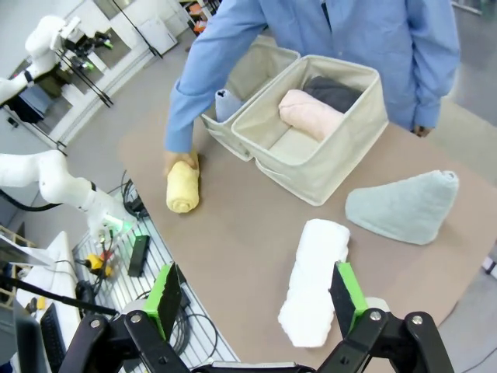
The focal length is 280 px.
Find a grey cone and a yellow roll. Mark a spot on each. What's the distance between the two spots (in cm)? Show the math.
Grey cone: pixel (406, 210), depth ≈ 38.0 cm
Yellow roll: pixel (182, 198), depth ≈ 66.3 cm
Gap in the image plane ≈ 39.8 cm
Depth gap = 66.3 - 38.0 = 28.3 cm
Total distance = √(gap in the image plane² + depth gap²) = √(39.8² + 28.3²) = 48.8 cm
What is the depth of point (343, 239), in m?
0.46
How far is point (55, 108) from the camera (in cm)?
352.5
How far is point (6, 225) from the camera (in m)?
3.73
